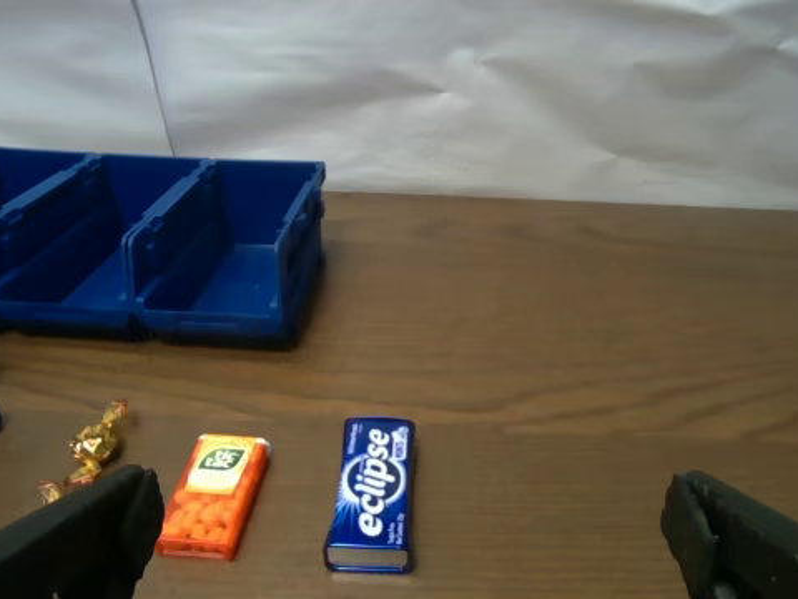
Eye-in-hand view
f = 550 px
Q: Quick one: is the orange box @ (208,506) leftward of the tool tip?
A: Yes
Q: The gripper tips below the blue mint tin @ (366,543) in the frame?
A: No
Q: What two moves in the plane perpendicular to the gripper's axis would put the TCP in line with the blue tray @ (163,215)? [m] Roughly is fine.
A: Left by 0.18 m, then down by 0.05 m
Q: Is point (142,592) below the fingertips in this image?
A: Yes
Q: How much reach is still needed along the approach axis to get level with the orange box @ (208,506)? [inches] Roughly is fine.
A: 4 in
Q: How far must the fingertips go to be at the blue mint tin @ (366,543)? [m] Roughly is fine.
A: 0.16 m
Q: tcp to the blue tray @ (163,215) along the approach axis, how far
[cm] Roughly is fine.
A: 28 cm
